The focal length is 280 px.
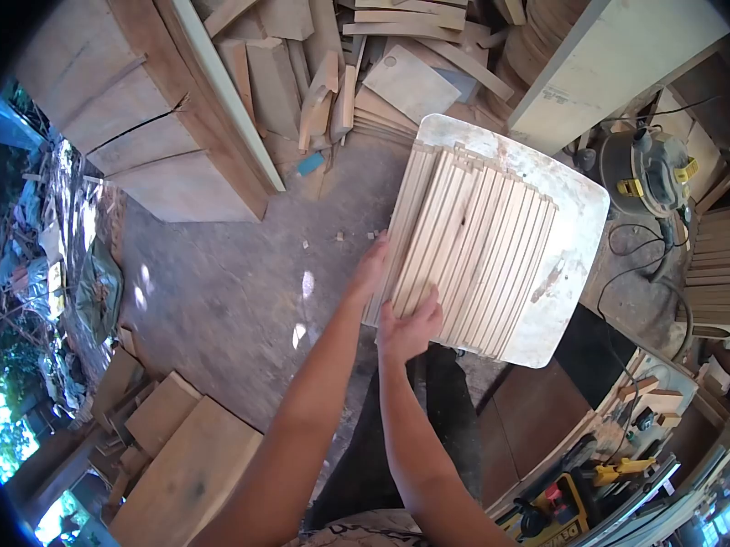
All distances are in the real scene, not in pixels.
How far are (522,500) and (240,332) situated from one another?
1394 mm

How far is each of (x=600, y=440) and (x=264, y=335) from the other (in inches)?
55.58

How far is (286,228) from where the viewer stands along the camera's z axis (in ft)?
3.622

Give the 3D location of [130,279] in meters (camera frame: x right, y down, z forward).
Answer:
(-1.659, 0.018, 1.459)

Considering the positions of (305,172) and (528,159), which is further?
(305,172)

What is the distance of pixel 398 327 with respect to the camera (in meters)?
0.478

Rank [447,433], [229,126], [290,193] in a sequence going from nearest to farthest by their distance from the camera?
1. [447,433]
2. [229,126]
3. [290,193]

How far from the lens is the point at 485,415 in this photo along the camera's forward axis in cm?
99.3

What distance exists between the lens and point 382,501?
435 millimetres

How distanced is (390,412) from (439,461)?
11.4cm

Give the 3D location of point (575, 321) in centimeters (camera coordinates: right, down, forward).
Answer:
(68.8, 15.2, 71.9)

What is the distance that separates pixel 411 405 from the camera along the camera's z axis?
39.4 centimetres

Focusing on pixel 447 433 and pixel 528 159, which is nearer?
pixel 528 159

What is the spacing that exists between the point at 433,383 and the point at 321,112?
929 millimetres

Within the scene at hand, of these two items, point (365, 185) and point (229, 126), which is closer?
point (229, 126)

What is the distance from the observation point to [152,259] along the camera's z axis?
4.422 feet

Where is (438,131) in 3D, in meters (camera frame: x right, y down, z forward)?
(0.152, -0.306, 0.531)

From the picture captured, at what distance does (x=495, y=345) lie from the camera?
1.977 ft

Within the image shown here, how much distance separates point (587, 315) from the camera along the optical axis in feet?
2.166

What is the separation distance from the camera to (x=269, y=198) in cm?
107.5

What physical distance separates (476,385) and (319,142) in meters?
1.164

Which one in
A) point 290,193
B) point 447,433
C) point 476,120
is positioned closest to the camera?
point 447,433

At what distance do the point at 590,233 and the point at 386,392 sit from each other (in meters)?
0.593
